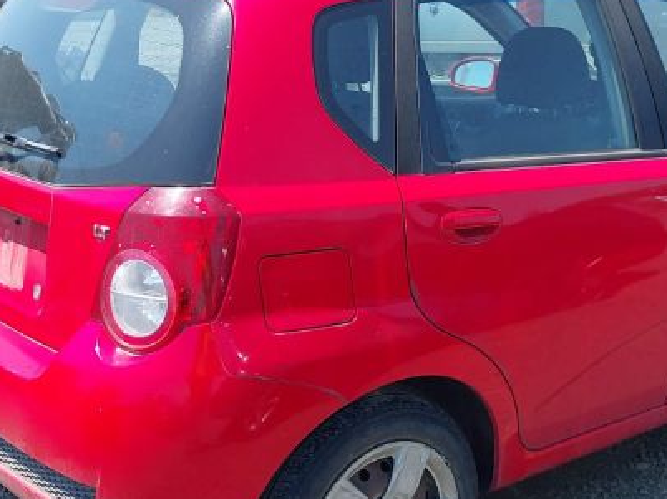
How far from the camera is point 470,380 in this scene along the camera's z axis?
279cm

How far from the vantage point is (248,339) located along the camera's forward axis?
240 cm

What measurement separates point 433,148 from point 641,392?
3.64ft

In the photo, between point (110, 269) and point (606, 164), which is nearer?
point (110, 269)

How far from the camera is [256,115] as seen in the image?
251 cm

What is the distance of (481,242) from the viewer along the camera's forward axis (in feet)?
9.05

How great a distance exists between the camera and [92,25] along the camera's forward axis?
299cm

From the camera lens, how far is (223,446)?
2.41 meters

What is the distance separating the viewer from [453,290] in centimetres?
271

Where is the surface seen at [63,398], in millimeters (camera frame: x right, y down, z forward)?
(-607, 340, 2523)

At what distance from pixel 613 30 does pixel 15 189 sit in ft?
5.75

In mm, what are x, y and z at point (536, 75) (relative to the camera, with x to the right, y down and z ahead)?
(590, -505, 3153)

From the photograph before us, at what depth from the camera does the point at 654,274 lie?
3.15m

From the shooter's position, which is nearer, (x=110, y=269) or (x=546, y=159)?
(x=110, y=269)

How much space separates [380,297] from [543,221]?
0.57m

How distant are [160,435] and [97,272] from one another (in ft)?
1.32

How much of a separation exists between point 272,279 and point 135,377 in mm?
365

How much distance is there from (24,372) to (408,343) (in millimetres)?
919

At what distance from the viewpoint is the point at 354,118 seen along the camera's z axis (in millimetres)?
2663

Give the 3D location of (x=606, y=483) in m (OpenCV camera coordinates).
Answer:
(0.94, 0.81, 3.67)
